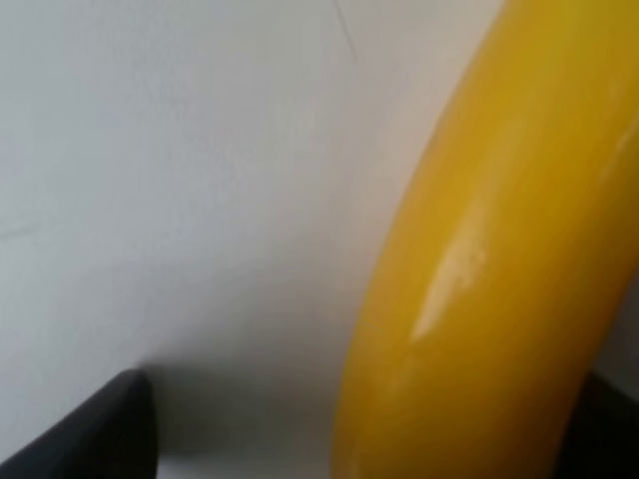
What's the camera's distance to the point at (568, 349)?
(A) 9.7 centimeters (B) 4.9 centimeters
A
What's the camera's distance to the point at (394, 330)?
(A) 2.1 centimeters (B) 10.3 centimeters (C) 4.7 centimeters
B
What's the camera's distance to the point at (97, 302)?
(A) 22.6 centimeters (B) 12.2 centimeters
B
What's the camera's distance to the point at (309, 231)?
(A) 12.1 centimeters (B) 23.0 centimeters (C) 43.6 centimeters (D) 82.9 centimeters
A
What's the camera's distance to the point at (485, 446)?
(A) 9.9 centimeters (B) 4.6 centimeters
A
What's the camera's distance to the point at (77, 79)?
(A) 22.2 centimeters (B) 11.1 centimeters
B
